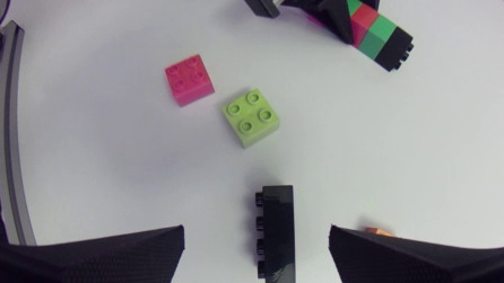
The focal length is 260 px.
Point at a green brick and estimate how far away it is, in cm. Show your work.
Position in the image: (251, 116)
Opposite edges: (238, 97), (264, 137)
Apparent size = sqrt((264 - 238)^2 + (137 - 97)^2) = 48 px
Physical size: about 3.5 cm
Depth = focal length * physical size / apparent size = 260 * 3.5 / 48 = 19.0 cm
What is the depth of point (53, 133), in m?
0.20
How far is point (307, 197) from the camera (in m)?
0.19
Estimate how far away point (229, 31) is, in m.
0.22
